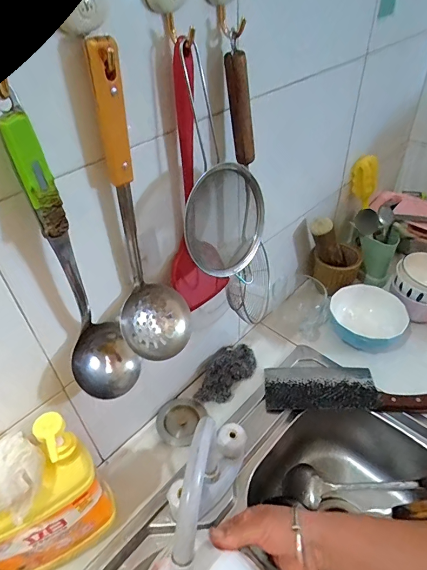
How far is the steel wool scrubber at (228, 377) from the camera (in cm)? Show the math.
Edges: (248, 346), (197, 400)
Actual size: about 13.6 cm
Size in pixels = sqrt((248 - 197)^2 + (400 - 346)^2) = 74 px
Focal length: about 390 px
Distance from the camera = focal length * actual size / size in pixels = 390 * 13.6 / 74 = 71.7 cm
